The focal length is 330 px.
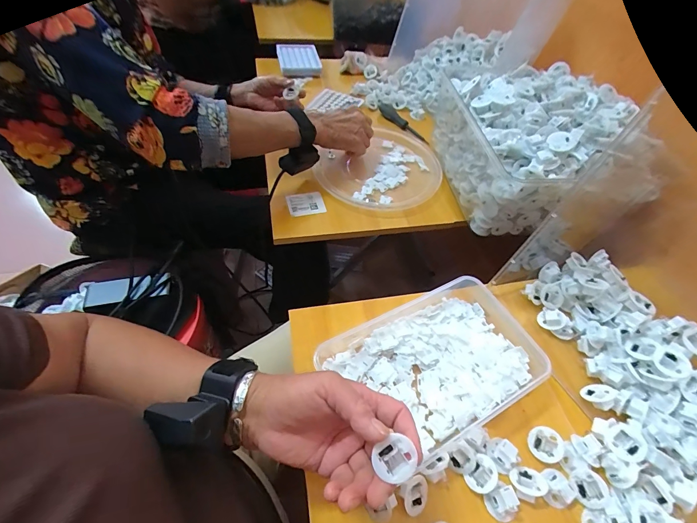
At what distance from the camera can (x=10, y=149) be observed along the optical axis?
0.481m

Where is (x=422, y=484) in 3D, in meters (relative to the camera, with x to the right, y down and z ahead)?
(0.071, 0.214, 0.315)

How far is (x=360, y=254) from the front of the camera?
0.927 m

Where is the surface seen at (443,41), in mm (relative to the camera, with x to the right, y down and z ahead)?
(231, -536, 801)

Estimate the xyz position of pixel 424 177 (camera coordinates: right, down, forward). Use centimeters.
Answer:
(14.2, -15.5, 60.9)

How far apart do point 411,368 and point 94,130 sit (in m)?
0.547

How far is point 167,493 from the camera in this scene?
21.6 centimetres

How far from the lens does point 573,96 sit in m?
0.498

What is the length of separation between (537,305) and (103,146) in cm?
68.3

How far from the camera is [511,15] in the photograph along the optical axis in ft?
2.323

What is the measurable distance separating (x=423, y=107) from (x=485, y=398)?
642 mm

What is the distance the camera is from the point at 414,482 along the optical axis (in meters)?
0.307

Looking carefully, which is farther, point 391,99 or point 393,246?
point 393,246

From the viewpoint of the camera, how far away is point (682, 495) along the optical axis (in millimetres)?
311

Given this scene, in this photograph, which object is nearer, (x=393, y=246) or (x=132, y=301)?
(x=132, y=301)

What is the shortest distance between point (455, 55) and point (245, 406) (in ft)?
2.868

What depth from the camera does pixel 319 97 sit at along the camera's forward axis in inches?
28.76

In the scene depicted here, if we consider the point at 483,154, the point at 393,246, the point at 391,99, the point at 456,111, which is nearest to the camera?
the point at 483,154

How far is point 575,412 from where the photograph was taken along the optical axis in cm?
38.4

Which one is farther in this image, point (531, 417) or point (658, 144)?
point (658, 144)

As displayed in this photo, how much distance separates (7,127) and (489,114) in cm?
69.3

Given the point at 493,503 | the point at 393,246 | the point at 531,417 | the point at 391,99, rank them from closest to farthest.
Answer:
the point at 493,503 < the point at 531,417 < the point at 391,99 < the point at 393,246

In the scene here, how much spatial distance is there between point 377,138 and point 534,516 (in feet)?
2.013
